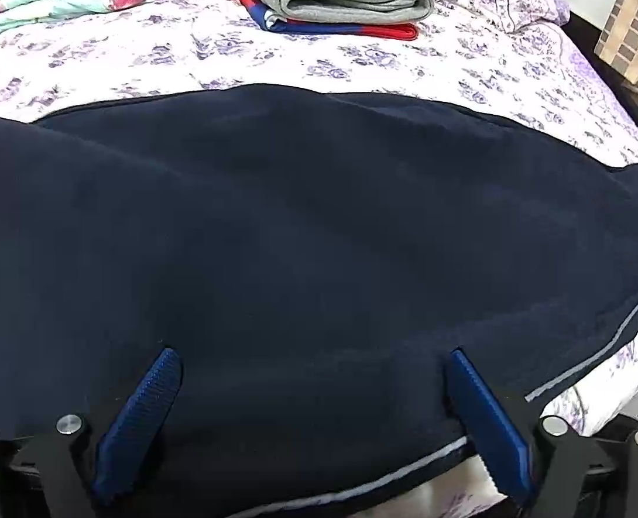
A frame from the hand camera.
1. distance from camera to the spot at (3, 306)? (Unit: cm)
Around 9.8 cm.
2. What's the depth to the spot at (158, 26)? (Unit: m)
It's about 0.291 m away.
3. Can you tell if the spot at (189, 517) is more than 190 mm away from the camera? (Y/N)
N
